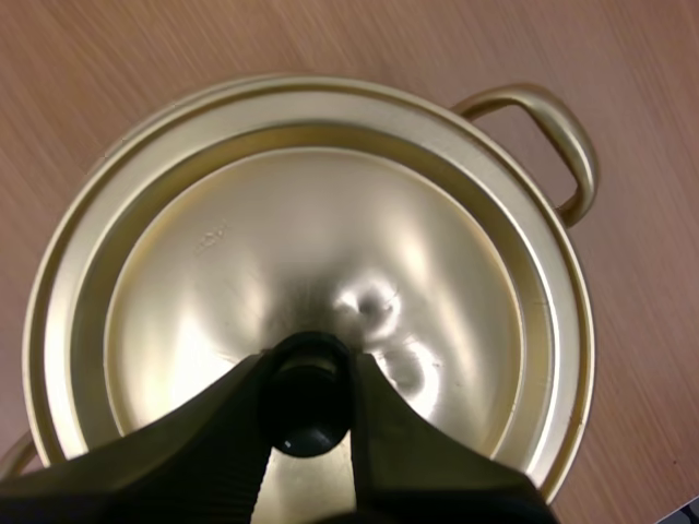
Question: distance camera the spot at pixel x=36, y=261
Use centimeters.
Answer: Approximately 19.6 cm.

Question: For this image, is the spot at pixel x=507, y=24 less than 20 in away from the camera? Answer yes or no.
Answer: yes

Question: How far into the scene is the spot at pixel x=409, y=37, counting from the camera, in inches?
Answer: Somewhere near 8.0 in.

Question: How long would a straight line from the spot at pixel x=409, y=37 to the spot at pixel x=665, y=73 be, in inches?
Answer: That's roughly 5.4 in.

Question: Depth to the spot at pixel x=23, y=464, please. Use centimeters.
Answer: It's 20.3 cm away.

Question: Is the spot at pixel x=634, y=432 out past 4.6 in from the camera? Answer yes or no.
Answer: yes

